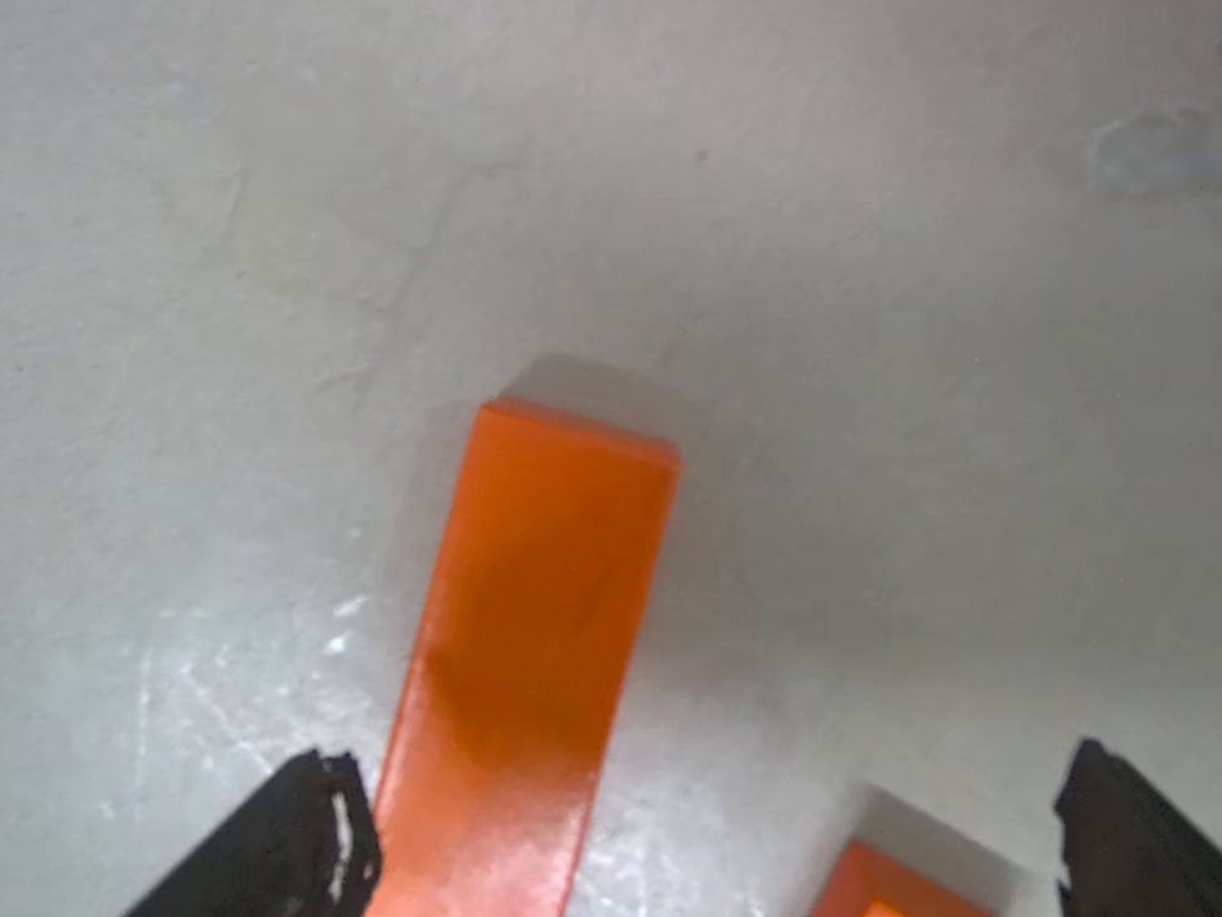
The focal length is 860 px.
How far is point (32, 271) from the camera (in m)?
0.13
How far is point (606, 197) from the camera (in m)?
0.13
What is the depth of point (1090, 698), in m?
0.14
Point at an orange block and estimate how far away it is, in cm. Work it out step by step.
Pixel: (563, 489)
Edges: (392, 734), (596, 787)
Apparent size = √((596 - 392)² + (787 - 734)²) = 211 px
Actual size ≈ 2.8 cm
Distance from the camera = focal length × actual size / apparent size = 860 × 2.8 / 211 = 11.4 cm
